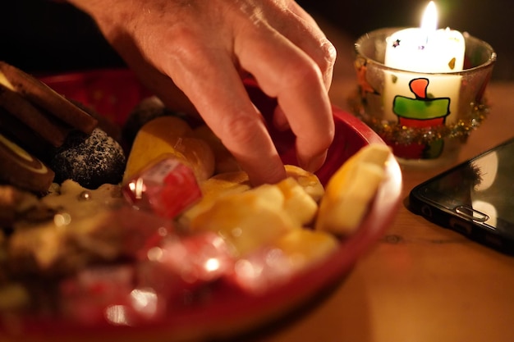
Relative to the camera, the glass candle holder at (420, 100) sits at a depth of 46.0 centimeters.
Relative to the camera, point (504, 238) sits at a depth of 38.9 centimeters.
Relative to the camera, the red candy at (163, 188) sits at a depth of 35.8 centimeters.
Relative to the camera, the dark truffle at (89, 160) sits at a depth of 41.6 centimeters.
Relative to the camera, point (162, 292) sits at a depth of 30.6 centimeters.
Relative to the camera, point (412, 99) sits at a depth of 46.2 centimeters.
